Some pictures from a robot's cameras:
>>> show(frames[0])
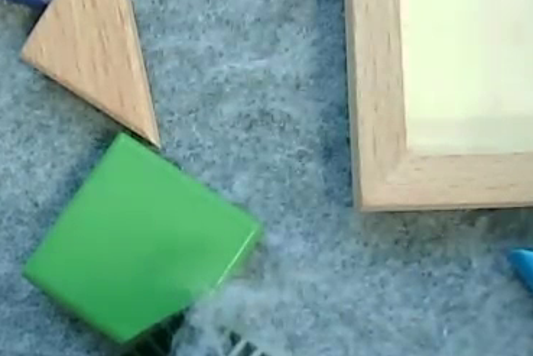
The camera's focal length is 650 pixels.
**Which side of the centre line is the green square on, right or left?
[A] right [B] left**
B

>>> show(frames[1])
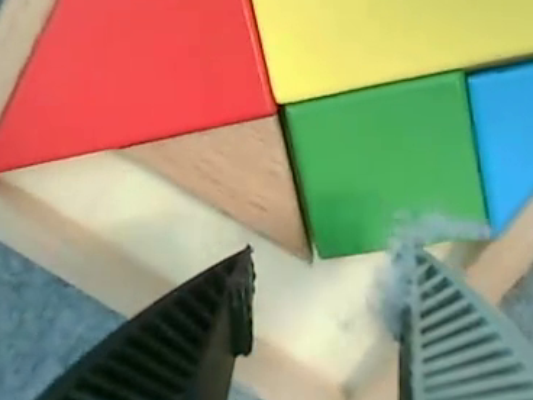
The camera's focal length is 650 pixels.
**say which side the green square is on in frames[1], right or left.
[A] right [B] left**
A

